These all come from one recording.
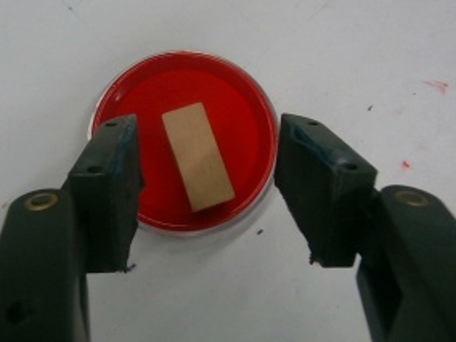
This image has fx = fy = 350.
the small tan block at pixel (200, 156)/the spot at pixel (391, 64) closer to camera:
The small tan block at pixel (200, 156).
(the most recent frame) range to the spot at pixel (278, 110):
0.16 m.
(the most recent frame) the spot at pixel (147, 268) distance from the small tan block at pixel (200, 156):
0.06 m.
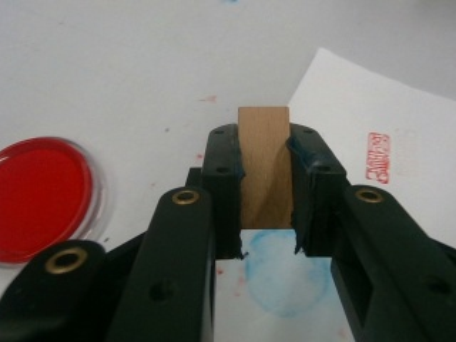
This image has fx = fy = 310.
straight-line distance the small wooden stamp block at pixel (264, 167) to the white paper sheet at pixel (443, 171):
0.14 m.
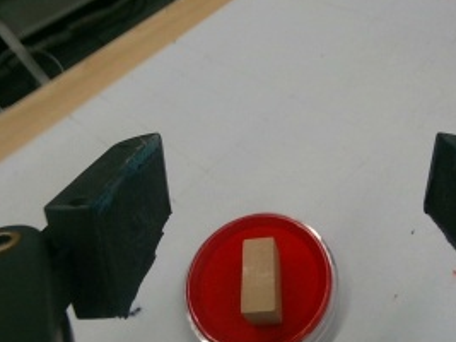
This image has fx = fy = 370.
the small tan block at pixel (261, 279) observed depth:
0.16 m.
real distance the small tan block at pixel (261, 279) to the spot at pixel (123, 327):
0.09 m.
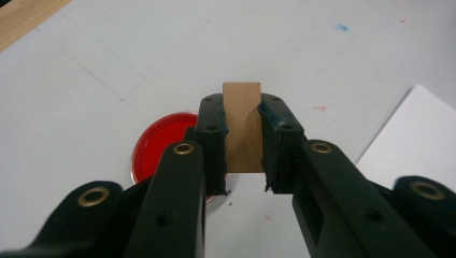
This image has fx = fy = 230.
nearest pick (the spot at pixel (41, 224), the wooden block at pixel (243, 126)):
The wooden block at pixel (243, 126).
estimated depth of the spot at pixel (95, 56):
0.24 m.
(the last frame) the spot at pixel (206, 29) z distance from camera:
0.24 m.
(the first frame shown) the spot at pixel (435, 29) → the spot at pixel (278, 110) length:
0.09 m.
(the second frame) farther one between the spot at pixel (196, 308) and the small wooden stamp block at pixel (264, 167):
The small wooden stamp block at pixel (264, 167).
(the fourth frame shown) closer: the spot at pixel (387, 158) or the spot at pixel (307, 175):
The spot at pixel (307, 175).
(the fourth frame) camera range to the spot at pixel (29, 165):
0.20 m.
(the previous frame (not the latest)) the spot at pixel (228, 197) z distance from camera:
0.24 m.
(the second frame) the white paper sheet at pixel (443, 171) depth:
0.18 m.
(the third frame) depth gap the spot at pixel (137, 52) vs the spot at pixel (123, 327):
0.19 m.
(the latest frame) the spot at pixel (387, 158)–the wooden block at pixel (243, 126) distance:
0.15 m.
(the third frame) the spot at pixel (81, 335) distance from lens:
0.21 m.
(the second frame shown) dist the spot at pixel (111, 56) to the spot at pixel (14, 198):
0.12 m.
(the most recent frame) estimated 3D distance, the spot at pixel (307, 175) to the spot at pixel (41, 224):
0.21 m.
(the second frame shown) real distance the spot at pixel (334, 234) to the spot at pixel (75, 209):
0.15 m.
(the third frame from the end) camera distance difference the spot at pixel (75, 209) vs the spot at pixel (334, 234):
0.09 m.
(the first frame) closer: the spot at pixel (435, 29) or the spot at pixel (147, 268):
The spot at pixel (147, 268).
